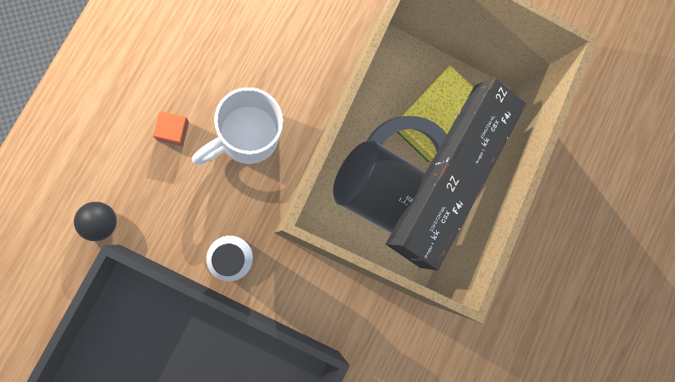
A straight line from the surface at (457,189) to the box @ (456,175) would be 1.3 centimeters long.
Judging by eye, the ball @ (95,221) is 59.1 centimeters from the camera.
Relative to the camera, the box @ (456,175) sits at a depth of 54.4 centimeters.
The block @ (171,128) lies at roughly 62.4 centimeters from the camera.
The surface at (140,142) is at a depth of 64.6 centimeters.
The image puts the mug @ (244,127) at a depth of 66.1 centimeters.
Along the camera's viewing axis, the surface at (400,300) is 67.6 centimeters out.
